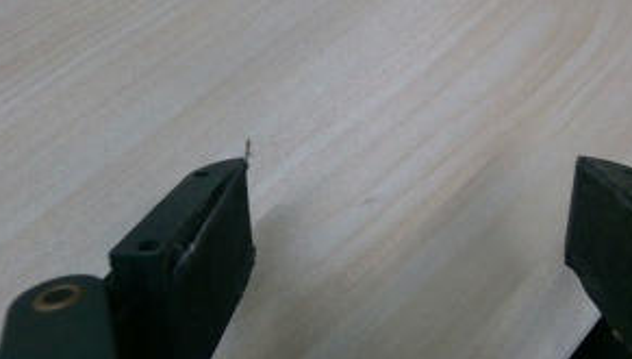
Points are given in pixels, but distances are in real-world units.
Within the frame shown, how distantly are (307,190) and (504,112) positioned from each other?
2.28 inches

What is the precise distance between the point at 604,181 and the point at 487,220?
4.0 centimetres

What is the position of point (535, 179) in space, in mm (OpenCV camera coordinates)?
(58, 0, 118)

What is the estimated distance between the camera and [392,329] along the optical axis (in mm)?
109

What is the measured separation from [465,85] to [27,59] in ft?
0.390

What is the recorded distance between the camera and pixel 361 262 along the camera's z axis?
0.114 metres

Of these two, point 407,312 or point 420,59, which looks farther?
point 420,59

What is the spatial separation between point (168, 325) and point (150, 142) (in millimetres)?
69

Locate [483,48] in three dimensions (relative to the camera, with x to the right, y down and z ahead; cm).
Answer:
(4.9, -3.8, 13.0)

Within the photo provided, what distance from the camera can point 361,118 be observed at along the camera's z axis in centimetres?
12.5

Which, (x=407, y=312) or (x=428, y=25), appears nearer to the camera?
(x=407, y=312)

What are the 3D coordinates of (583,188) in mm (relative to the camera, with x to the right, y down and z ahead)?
(50, 2, 84)

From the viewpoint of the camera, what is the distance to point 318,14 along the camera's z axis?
13.5 centimetres

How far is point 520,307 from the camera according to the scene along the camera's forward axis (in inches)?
4.27

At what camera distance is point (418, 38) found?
13.2 centimetres

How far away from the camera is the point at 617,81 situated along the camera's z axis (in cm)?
12.5

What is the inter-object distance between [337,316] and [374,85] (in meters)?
0.061

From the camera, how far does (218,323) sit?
0.080m

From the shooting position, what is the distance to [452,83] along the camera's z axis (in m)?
0.127
